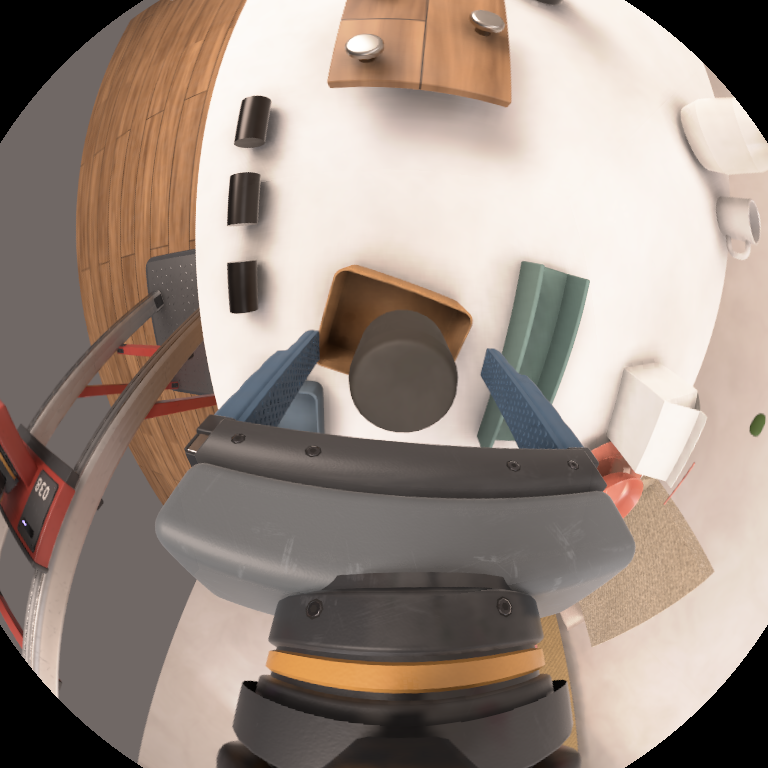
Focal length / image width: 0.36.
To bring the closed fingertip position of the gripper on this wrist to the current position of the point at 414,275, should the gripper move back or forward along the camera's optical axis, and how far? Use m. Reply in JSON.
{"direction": "forward", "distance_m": 0.044}

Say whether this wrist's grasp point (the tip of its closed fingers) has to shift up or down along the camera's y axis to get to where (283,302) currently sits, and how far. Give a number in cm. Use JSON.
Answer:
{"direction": "up", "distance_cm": 6.3}

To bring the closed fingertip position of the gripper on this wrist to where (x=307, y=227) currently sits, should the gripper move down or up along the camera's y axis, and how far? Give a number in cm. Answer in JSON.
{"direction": "up", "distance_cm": 13.0}

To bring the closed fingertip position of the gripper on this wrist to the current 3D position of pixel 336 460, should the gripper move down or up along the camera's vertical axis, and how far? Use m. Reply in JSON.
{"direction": "down", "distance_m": 0.045}

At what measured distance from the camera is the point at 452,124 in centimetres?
17.2

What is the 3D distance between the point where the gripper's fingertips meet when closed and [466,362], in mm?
114

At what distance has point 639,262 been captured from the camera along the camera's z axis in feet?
0.69

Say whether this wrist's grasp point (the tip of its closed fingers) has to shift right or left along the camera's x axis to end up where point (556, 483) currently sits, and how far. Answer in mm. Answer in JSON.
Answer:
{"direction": "right", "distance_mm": 37}

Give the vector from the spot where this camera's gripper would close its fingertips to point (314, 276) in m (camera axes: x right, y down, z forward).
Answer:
(-0.084, -0.084, 0.048)

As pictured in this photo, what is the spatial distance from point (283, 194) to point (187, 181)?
3.656 ft

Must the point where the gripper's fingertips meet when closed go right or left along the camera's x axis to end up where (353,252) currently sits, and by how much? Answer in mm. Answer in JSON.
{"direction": "left", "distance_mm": 44}

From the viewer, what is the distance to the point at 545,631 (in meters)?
1.32

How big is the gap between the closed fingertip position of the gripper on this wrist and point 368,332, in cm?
3.7

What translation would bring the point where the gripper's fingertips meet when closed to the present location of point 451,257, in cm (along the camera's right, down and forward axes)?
(5.1, -9.8, 3.3)

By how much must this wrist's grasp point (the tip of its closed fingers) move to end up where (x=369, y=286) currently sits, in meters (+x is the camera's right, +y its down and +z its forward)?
(-0.028, -0.072, 0.049)

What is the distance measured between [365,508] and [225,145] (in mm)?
355

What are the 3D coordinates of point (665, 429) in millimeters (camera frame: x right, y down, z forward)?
(346, 56, 204)

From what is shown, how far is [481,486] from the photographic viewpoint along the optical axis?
6.5 cm

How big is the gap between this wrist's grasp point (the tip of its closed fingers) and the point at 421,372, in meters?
0.06

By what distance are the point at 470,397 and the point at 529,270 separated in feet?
0.52
